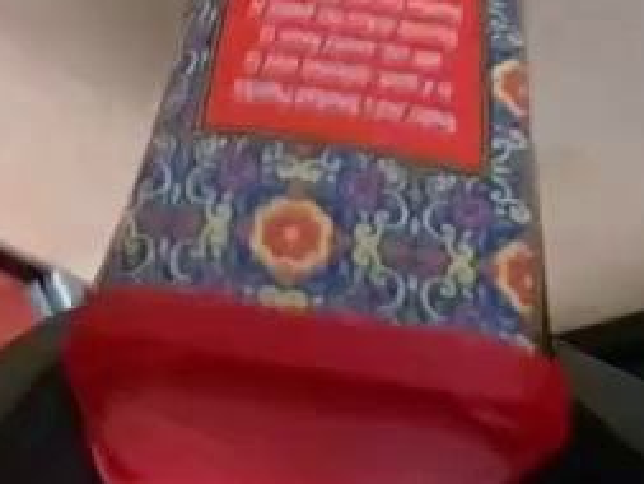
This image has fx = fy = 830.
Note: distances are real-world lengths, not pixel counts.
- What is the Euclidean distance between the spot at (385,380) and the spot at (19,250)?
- Roughly 7.0 inches.
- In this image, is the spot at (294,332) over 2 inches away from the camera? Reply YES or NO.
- YES
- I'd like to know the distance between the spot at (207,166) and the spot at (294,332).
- My estimate is 0.7 inches.
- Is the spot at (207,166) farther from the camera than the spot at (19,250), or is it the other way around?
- The spot at (19,250), I'd say.
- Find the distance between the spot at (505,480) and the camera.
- It's about 3.3 inches away.
